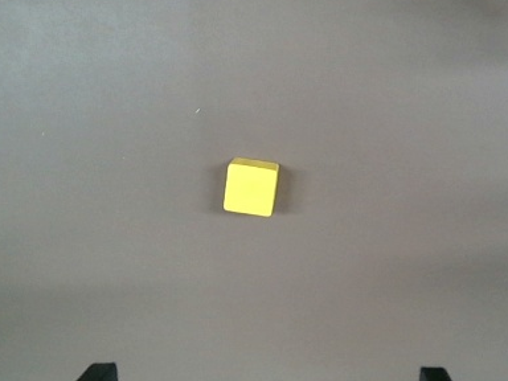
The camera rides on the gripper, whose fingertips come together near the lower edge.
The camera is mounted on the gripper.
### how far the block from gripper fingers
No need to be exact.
0.37 m.

